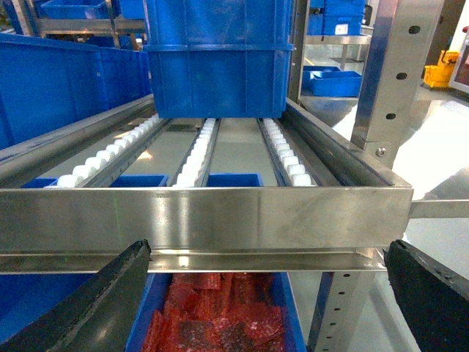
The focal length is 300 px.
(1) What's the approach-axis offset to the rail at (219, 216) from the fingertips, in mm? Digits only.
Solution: 150
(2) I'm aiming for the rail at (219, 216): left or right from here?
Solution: left
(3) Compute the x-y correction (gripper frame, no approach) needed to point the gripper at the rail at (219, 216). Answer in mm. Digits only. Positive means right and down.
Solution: (-30, 99)
